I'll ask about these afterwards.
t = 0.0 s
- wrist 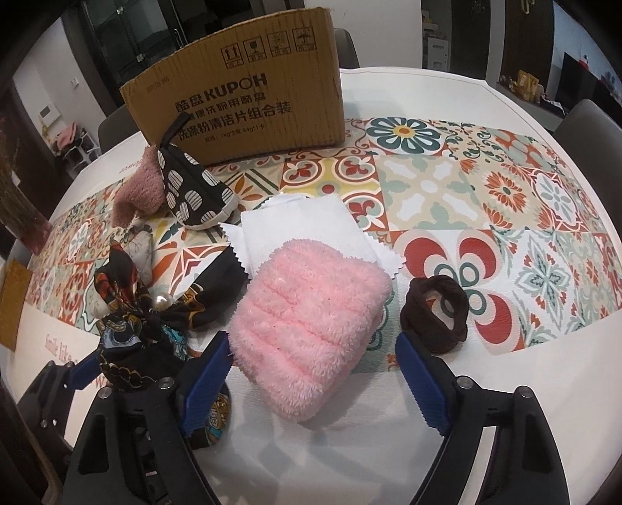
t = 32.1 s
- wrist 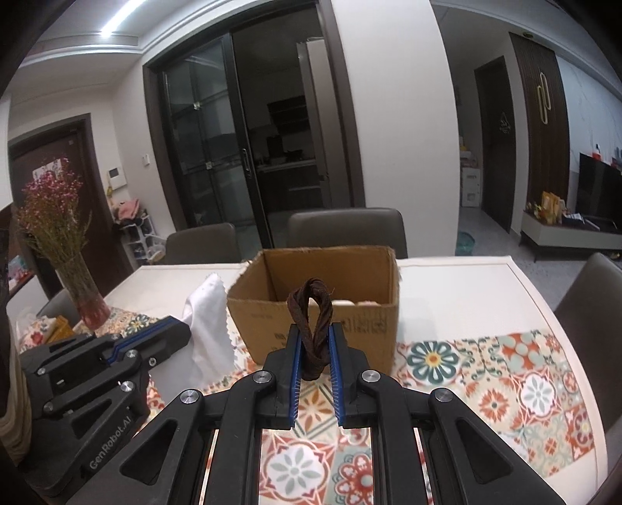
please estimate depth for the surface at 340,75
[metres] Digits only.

1.009

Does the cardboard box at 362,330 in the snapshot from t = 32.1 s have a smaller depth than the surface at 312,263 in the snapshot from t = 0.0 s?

nope

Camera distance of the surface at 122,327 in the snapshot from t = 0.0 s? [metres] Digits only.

0.123

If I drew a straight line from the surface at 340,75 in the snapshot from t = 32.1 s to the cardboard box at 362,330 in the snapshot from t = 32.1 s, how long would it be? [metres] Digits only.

1.358

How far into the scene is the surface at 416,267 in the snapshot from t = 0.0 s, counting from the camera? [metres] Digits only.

0.154

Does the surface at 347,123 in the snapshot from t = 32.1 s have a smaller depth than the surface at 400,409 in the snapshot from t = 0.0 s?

nope

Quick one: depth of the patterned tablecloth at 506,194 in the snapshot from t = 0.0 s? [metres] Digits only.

0.172

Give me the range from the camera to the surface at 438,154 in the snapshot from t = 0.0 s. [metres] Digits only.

0.209

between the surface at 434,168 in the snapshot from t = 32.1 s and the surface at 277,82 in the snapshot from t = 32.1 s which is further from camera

surface at 277,82 in the snapshot from t = 32.1 s

